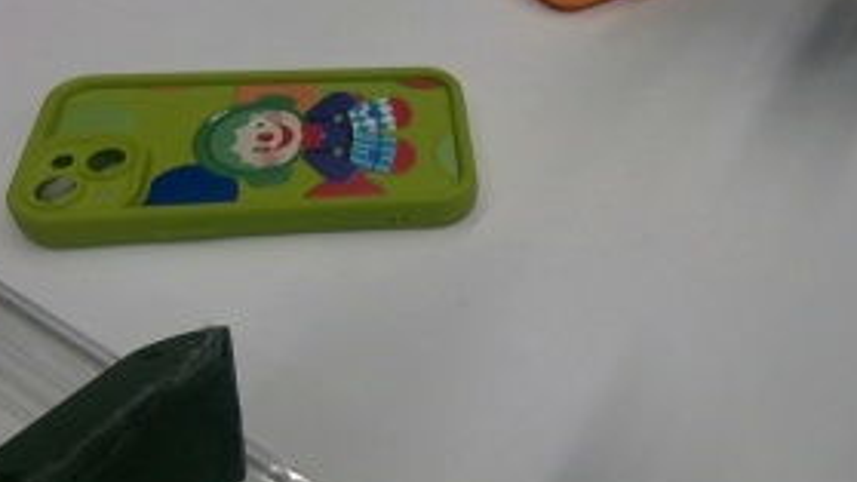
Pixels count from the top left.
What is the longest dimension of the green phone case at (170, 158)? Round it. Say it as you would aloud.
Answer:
fifteen centimetres
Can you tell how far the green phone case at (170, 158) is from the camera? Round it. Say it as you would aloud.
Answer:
twenty-three centimetres
